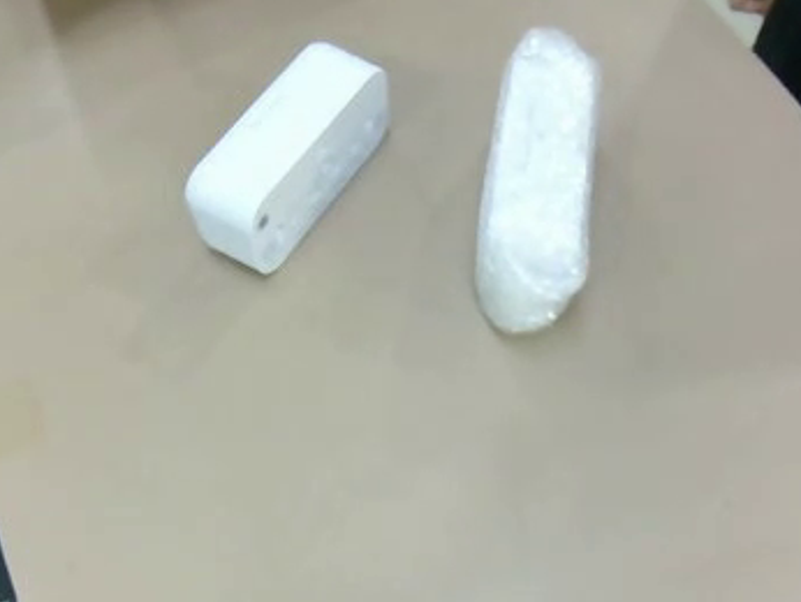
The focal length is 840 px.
What size is the plain white brick along its longest edge? Reply in plain English.
Probably 0.14m.
Give me the range from the camera to the plain white brick. Reply in plain English.
The camera is 0.44m from the plain white brick.
